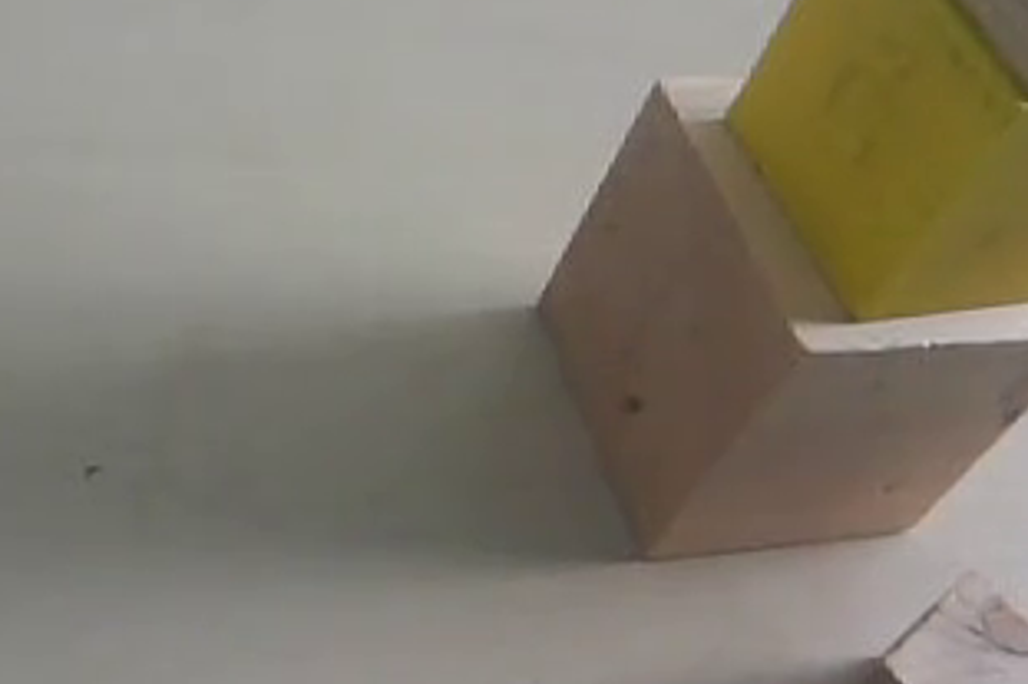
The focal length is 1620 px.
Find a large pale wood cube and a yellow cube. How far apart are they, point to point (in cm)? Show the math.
Large pale wood cube: at (755, 418), depth ≈ 33.5 cm
Yellow cube: at (937, 193), depth ≈ 30.5 cm
Gap across the image ≈ 5.2 cm
Depth gap = 33.5 - 30.5 = 3.0 cm
Total distance = √(gap across the image² + depth gap²) = √(5.2² + 3.0²) = 6.0 cm
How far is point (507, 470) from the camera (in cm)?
37.6
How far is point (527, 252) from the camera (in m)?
0.42
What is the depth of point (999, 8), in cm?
29.0
